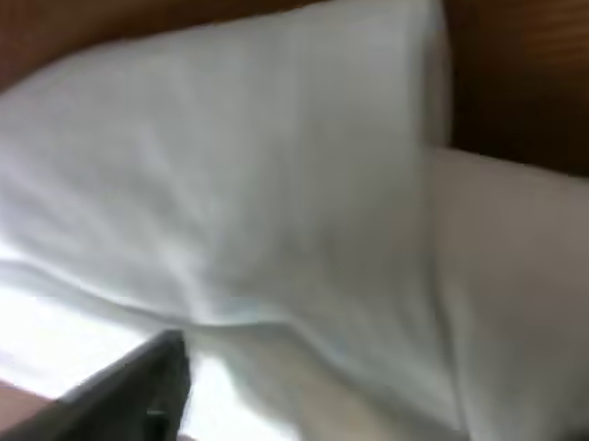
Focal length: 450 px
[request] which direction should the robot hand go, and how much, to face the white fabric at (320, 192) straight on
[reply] Left by 0.5 centimeters, up by 3.1 centimeters.
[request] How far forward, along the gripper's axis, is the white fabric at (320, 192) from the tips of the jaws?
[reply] ~1.5 centimeters.
